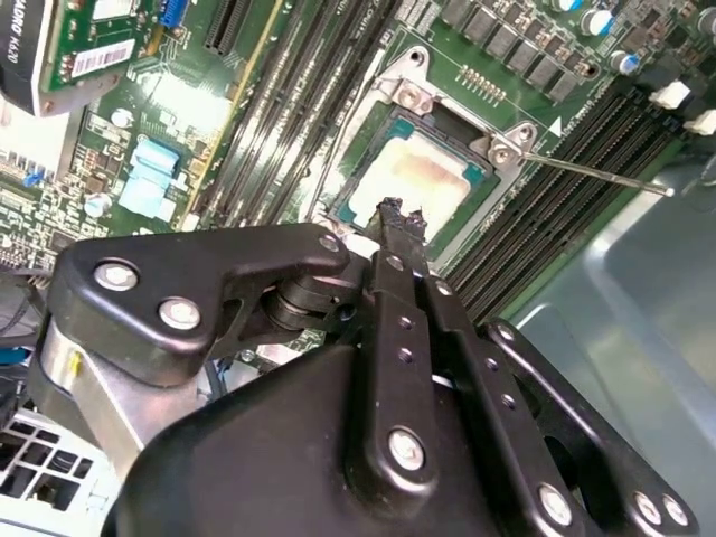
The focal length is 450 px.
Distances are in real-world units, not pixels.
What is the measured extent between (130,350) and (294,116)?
13.8 centimetres

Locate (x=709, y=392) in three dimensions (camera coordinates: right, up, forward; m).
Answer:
(0.114, -0.041, 0.141)

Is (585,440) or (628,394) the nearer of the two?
(585,440)

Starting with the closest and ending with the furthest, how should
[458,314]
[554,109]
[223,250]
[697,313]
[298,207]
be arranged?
[223,250] < [458,314] < [697,313] < [554,109] < [298,207]

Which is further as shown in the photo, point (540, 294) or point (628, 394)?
point (540, 294)

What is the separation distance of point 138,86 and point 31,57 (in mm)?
74

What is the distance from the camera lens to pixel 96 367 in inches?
2.63

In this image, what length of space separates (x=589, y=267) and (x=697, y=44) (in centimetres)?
9.8

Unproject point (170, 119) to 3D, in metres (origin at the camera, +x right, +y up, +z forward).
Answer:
(-0.078, 0.062, 0.186)

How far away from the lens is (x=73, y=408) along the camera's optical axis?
0.076 m

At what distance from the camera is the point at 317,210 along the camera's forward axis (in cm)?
20.5

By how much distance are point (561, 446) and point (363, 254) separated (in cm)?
7.5

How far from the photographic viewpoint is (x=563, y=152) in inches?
7.41

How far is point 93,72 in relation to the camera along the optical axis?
0.129m

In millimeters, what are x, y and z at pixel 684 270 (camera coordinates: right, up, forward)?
(127, -2, 170)

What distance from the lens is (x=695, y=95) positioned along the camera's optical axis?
0.166m

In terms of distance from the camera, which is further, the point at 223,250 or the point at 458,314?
the point at 458,314

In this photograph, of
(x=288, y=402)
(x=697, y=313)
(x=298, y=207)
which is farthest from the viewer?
(x=298, y=207)

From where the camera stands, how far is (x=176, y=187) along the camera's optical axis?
203 millimetres

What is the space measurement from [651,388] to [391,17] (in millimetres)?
165

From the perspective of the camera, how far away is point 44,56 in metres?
0.109

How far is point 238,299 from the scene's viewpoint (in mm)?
96

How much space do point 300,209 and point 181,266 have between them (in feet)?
0.426
